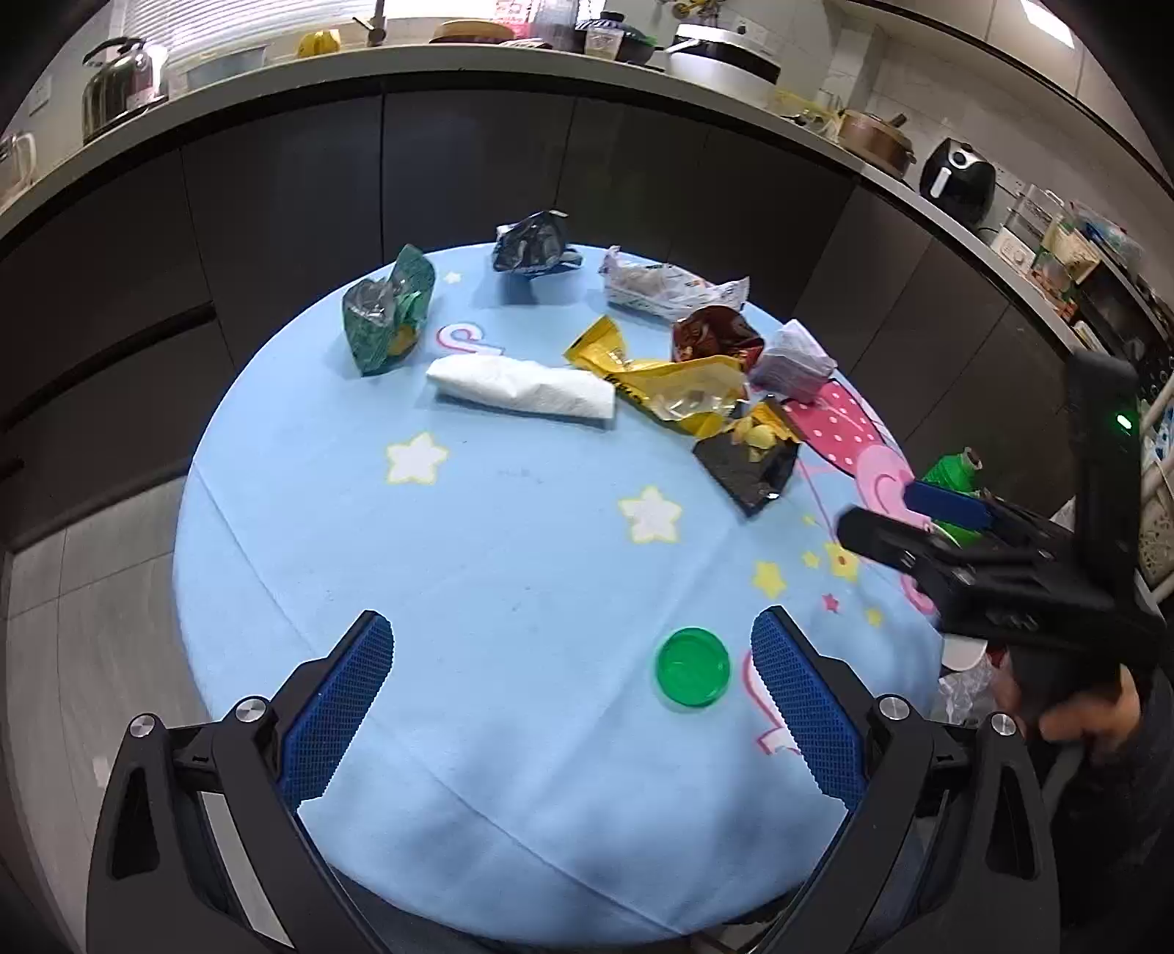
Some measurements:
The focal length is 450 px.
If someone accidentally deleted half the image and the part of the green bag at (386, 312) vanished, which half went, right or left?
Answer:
Left
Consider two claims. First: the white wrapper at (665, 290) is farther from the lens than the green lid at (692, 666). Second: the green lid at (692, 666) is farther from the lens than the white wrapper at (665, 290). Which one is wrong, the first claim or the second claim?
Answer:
The second claim
